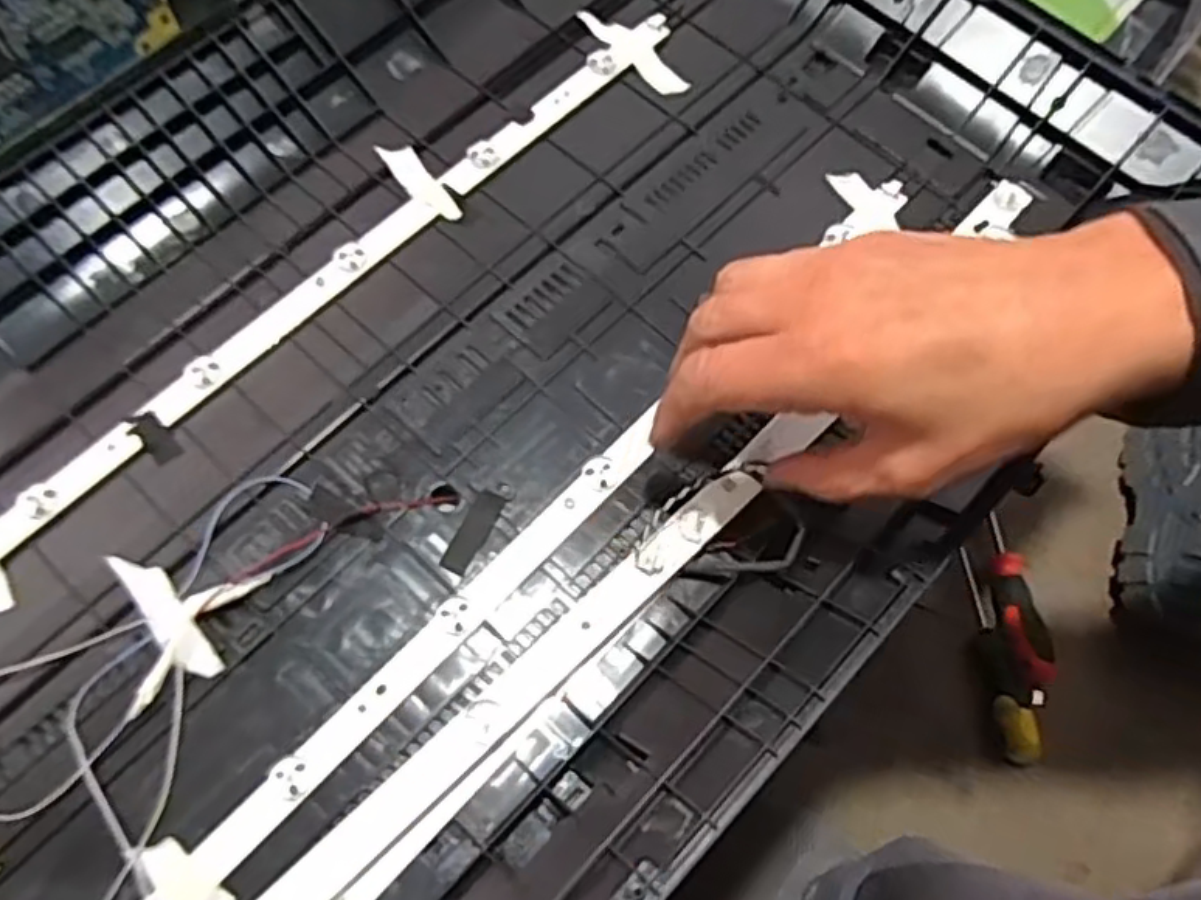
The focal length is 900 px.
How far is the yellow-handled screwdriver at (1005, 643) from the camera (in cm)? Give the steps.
Opposite edges: (989, 553), (1037, 763)
True span parallel to the image plane ≈ 16.1 cm
Apparent span = √((1037 − 989)² + (763 − 553)²) = 215 px
Distance from the camera = focal length × true span ÷ apparent span = 900 × 16.1 ÷ 215 = 67.4 cm
